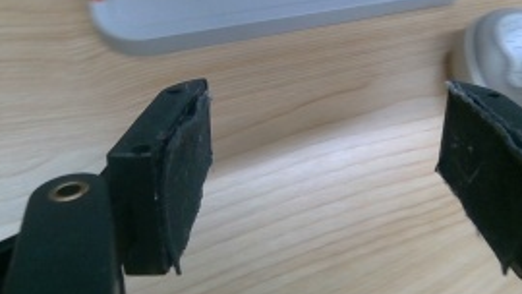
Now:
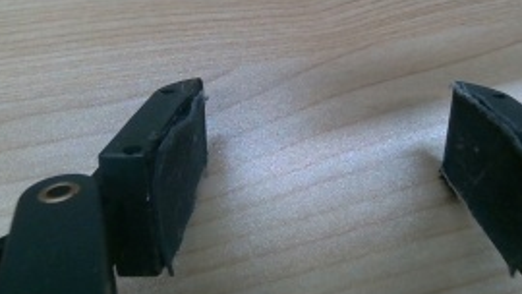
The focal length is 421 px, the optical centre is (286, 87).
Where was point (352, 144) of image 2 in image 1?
hidden
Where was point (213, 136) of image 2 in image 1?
hidden
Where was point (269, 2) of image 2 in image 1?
[84, 104]
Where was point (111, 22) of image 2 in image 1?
out of view
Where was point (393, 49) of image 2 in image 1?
hidden
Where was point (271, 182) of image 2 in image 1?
hidden
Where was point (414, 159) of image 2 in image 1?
hidden
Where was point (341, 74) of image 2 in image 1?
hidden
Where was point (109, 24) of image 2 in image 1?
out of view
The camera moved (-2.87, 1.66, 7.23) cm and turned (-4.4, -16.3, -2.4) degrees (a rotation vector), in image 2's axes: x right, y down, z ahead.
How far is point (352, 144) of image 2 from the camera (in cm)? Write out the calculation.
In image 1: hidden, so can't triangulate
Depth by eye ≈ 11.0 cm
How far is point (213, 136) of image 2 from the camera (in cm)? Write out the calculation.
In image 1: hidden, so can't triangulate
Depth by eye ≈ 11.1 cm
